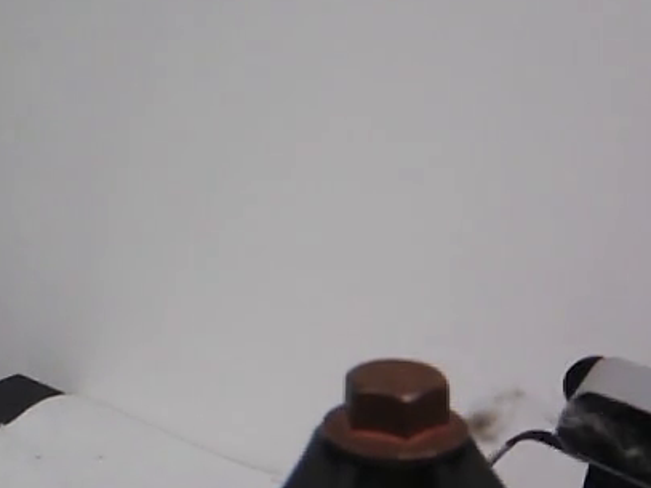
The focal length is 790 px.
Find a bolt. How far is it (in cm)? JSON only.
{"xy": [399, 399], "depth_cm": 10.4}
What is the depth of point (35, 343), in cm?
76.3
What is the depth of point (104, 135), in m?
0.665
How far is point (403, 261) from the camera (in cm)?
60.9
